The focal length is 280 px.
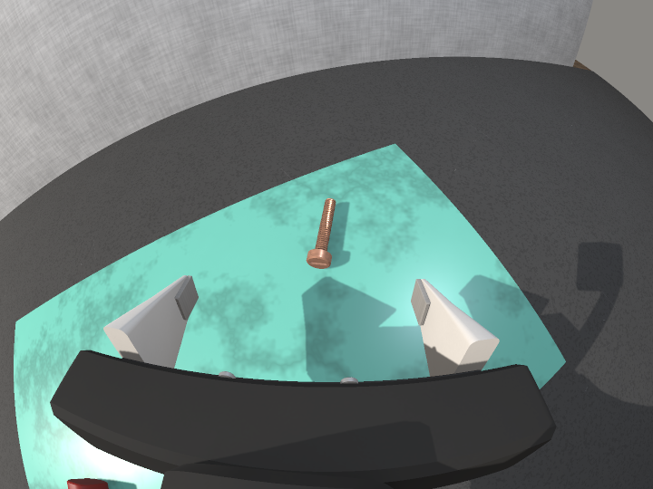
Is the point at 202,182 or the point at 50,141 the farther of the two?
the point at 50,141

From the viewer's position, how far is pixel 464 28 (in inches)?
15.08

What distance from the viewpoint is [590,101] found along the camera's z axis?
307mm

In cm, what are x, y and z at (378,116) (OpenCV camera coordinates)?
(5.3, -13.1, 26.5)

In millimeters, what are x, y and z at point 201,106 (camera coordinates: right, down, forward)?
(-165, -183, 319)

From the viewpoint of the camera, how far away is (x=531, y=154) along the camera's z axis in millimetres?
226

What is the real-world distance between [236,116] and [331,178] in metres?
0.16

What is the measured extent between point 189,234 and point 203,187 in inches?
1.98

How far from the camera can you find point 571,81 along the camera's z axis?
1.140 feet

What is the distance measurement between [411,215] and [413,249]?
0.03 metres

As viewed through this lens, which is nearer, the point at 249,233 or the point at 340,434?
the point at 340,434

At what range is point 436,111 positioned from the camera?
26.7cm

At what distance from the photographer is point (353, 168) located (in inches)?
8.83

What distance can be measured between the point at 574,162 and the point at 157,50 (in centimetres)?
55.7

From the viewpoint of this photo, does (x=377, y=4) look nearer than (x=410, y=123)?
No

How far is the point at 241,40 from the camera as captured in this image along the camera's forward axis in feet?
1.07

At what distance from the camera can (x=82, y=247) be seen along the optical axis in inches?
8.23

